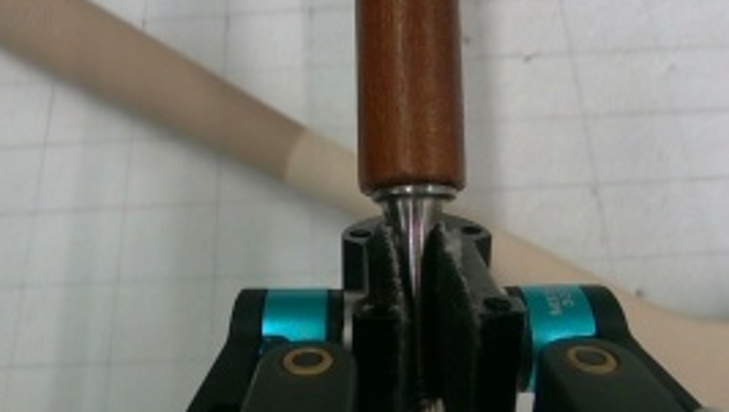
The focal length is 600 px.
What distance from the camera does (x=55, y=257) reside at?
0.145 m

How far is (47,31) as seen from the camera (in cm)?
15.6

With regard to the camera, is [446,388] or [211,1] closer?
[446,388]

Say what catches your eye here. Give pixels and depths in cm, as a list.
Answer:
- light wooden spoon (137,69): 14.7 cm
- dark red-brown wooden handle (408,53): 9.9 cm

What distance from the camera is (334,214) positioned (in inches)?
5.83

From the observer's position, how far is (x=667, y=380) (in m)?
0.072

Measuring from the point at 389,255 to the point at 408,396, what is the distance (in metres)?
0.022

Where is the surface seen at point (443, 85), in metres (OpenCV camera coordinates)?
(0.013, -0.020, 0.100)

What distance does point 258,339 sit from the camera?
0.080 metres

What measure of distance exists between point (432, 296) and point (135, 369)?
0.079 meters

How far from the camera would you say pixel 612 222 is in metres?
0.145

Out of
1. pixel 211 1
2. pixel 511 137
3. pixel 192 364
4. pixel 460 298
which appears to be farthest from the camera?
pixel 211 1

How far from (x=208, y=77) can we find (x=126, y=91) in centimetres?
2.1

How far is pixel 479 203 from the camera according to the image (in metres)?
0.148

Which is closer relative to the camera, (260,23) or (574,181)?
(574,181)

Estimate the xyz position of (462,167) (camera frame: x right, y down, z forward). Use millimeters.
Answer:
(17, -6, 102)

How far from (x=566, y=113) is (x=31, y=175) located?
141mm

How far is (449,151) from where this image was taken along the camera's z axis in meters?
0.099
